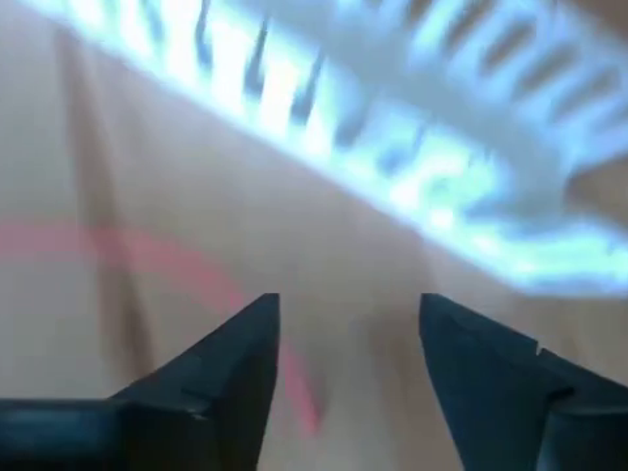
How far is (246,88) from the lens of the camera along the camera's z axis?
0.442 feet

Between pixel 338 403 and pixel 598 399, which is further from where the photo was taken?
pixel 338 403

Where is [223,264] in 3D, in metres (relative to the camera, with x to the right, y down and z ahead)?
(-0.027, 0.009, 0.125)

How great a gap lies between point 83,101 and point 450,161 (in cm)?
11.8

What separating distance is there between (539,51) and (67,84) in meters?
0.164

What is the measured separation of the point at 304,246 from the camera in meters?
0.131

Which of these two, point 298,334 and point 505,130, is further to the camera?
point 505,130

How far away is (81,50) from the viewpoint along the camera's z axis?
126 millimetres

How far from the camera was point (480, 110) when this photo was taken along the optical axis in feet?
0.497

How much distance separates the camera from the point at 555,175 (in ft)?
0.504

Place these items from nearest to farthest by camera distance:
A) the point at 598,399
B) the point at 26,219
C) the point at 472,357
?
the point at 598,399 < the point at 472,357 < the point at 26,219

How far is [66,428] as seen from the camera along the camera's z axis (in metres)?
0.035

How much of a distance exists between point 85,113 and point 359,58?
8.9 cm

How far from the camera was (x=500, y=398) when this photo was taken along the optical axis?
0.226 ft

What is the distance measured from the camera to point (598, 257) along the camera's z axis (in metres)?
0.152

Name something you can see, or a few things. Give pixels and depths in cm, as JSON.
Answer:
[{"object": "thin red strip", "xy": [84, 242], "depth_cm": 11.8}]

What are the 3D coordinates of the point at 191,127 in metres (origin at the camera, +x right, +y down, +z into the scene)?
(-0.037, -0.033, 0.129)

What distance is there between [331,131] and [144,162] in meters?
0.059
